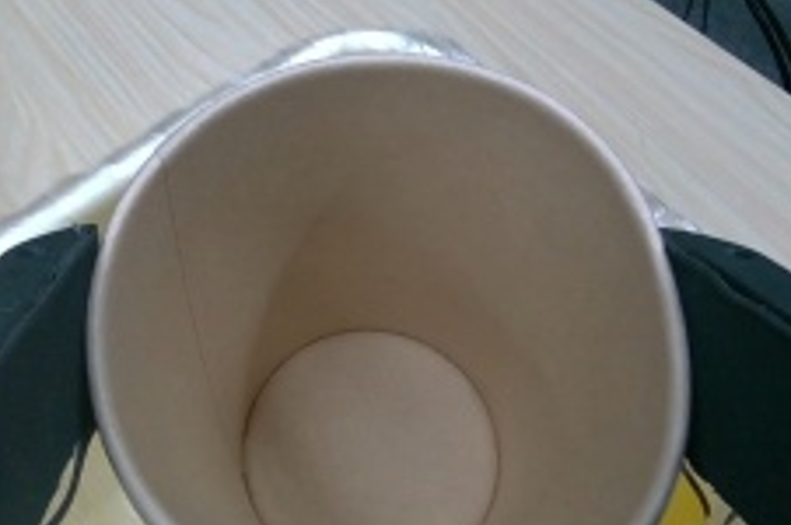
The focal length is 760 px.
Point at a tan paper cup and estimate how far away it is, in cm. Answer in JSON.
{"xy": [386, 341], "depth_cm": 16.2}
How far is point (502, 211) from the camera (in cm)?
11.1
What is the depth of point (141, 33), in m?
0.42
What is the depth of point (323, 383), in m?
0.16
